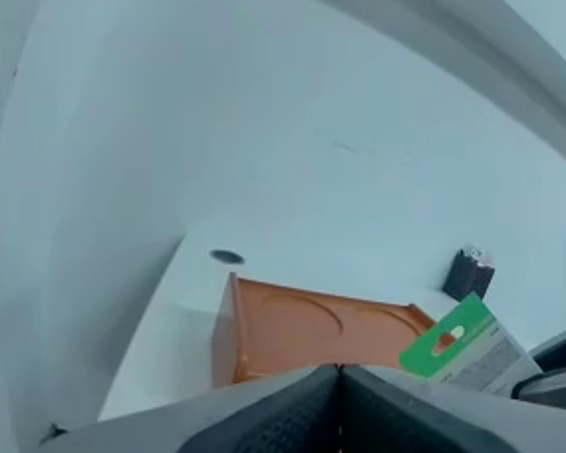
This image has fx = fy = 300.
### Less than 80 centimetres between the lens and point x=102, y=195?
Yes

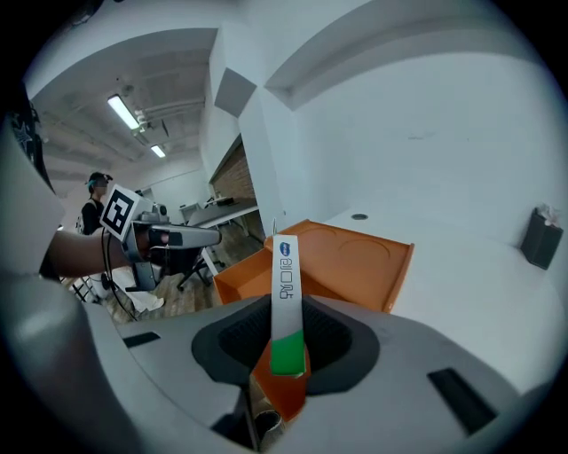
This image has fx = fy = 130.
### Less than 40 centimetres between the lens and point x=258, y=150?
No

